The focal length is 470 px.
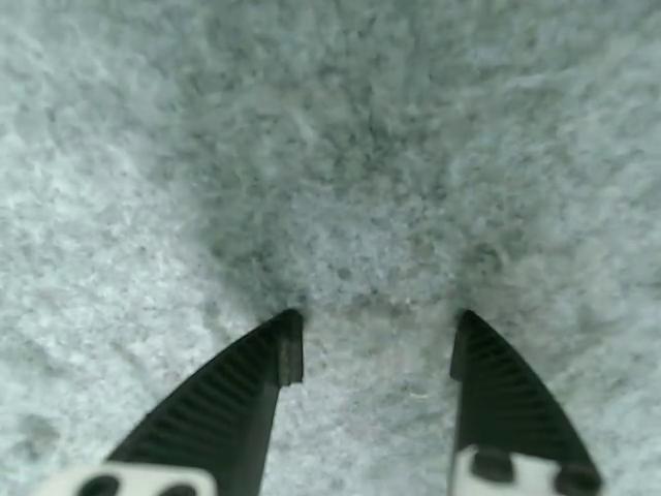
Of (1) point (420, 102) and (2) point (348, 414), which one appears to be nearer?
(1) point (420, 102)

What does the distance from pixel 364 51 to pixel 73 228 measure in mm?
69

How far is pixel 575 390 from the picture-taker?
0.144m

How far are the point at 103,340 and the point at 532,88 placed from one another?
11.3cm

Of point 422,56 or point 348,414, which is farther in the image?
point 348,414

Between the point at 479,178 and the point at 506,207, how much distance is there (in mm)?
10

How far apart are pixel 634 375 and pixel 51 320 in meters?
0.163

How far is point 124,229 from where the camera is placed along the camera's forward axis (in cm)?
9.9

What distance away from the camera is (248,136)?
0.088 meters

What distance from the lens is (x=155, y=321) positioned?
0.380 feet

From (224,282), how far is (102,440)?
7.7 cm

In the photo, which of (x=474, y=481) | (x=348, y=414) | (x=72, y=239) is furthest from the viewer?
(x=348, y=414)

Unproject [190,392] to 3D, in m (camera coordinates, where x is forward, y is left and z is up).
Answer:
(0.094, 0.028, -0.029)

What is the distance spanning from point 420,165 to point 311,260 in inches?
1.28

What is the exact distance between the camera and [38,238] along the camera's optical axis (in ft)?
0.325

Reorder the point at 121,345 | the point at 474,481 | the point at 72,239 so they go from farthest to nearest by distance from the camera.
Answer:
the point at 121,345, the point at 72,239, the point at 474,481

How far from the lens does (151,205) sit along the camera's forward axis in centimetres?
9.6

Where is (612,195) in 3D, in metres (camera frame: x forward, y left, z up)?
(0.101, -0.061, 0.012)

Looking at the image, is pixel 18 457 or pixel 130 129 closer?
pixel 130 129

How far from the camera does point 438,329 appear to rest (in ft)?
0.405

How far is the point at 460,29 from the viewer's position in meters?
0.079

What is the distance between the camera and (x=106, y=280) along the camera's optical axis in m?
0.107

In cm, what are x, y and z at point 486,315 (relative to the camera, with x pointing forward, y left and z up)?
(12.2, -4.1, -1.7)
